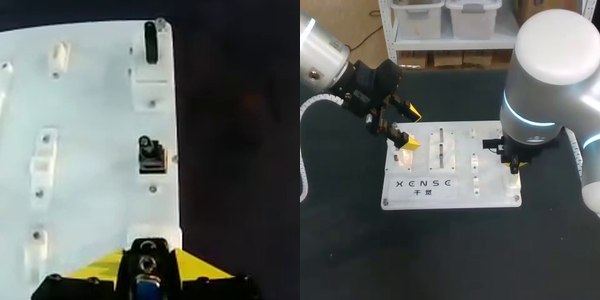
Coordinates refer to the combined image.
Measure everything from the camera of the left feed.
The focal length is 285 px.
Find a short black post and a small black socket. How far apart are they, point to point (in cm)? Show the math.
Short black post: pixel (150, 42), depth ≈ 17.5 cm
Small black socket: pixel (151, 155), depth ≈ 17.1 cm
Difference in the image plane ≈ 7.4 cm
Depth difference = 17.5 − 17.1 = 0.4 cm
Total distance = √(difference in the image plane² + depth difference²) = √(7.4² + 0.4²) = 7.4 cm
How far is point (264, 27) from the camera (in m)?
0.24
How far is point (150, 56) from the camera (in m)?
0.19
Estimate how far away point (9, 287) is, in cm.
16.0
